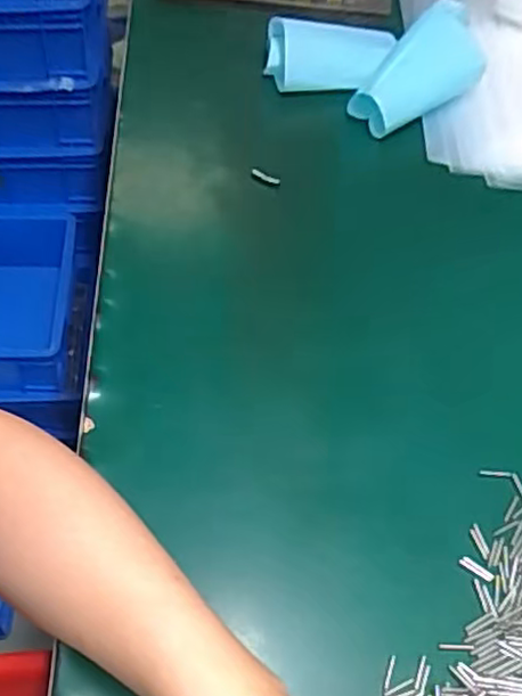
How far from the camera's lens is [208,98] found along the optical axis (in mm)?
639

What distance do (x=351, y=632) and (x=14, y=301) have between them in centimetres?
103.4

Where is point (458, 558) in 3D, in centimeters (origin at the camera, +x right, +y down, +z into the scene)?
(10.2, 11.3, 38.0)

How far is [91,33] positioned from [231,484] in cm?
83.3

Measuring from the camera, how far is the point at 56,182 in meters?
1.16

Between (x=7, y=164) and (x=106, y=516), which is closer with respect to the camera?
(x=106, y=516)

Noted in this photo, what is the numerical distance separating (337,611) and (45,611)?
14.8 cm

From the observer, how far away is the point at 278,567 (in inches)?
14.34

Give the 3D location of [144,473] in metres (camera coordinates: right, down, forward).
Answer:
(-0.065, 0.071, 0.388)

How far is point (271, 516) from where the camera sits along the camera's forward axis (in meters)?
0.38

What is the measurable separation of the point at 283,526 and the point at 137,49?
0.47m

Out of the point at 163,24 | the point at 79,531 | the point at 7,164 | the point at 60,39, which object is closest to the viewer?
the point at 79,531

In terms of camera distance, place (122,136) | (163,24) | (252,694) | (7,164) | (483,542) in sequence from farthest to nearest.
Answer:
(7,164) > (163,24) > (122,136) > (483,542) > (252,694)

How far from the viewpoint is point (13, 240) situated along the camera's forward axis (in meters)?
1.21

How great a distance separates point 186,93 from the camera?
2.100 feet

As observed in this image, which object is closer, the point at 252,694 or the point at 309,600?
the point at 252,694

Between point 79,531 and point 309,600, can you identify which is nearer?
point 79,531

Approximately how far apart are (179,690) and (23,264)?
3.547 feet

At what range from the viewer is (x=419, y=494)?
406 millimetres

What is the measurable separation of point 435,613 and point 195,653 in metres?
0.15

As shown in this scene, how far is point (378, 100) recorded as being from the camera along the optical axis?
1.989 ft

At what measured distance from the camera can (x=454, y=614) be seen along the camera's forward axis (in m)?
0.36

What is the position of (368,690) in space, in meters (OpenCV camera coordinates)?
(0.052, 0.165, 0.329)
